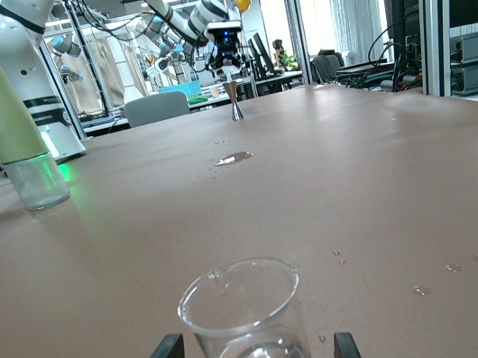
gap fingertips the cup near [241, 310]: 2.0 centimeters
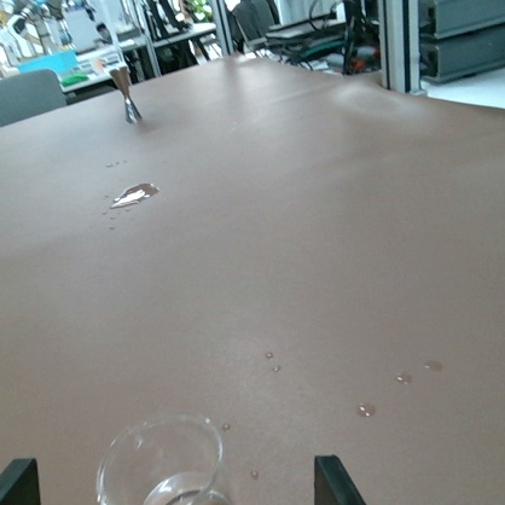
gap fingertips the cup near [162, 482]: 8.4 centimeters
